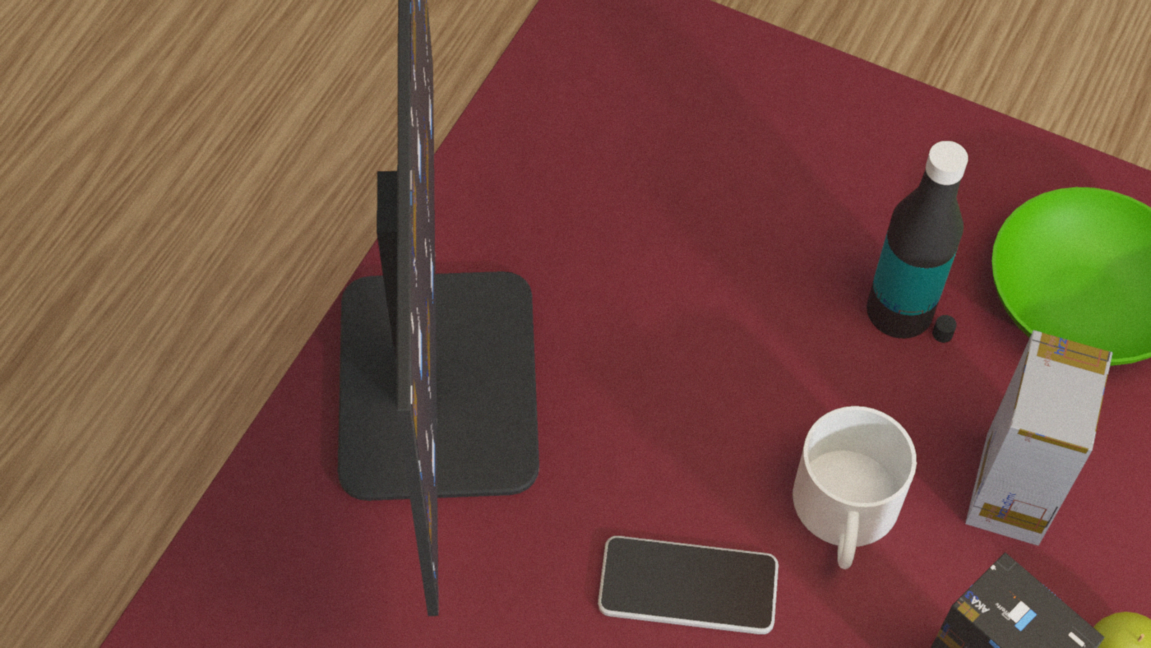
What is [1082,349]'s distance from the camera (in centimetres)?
140.1

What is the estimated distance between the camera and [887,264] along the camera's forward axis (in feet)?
5.040

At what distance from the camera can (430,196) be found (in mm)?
1447

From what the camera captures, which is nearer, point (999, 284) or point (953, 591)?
point (953, 591)

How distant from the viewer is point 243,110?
8.651 ft

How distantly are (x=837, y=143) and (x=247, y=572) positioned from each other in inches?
26.80

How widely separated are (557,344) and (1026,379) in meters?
0.421

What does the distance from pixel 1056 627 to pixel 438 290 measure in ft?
2.031

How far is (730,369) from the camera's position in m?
1.589

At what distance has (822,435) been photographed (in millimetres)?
1504

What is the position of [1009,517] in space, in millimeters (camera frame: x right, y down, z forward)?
(355, 159, 1482)

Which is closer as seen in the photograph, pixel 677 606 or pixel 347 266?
pixel 677 606

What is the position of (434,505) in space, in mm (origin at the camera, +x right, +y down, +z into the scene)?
(-104, 133, 1330)

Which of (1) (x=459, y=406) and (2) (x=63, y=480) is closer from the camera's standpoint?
(1) (x=459, y=406)

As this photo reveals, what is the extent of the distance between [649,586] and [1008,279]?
17.27 inches

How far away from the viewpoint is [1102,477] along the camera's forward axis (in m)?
1.539

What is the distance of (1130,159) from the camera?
2.611m
